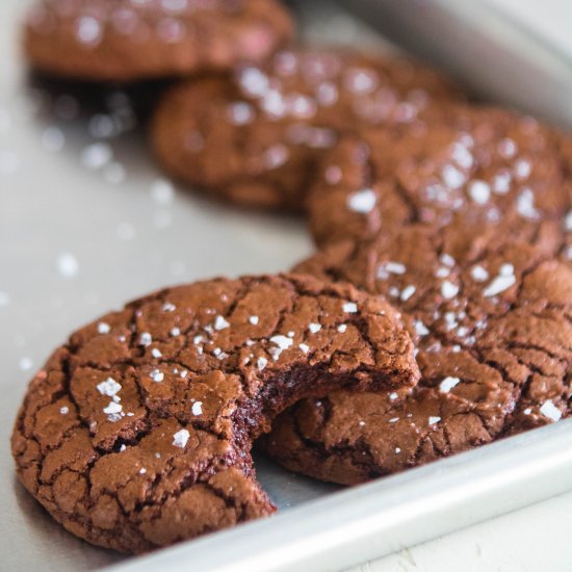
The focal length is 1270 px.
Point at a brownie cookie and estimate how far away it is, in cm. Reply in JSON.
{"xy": [190, 400], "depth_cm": 23.1}
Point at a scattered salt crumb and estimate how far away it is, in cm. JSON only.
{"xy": [501, 281], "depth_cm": 25.5}
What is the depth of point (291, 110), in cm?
32.3
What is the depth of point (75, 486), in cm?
22.8
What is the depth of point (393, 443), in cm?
23.5
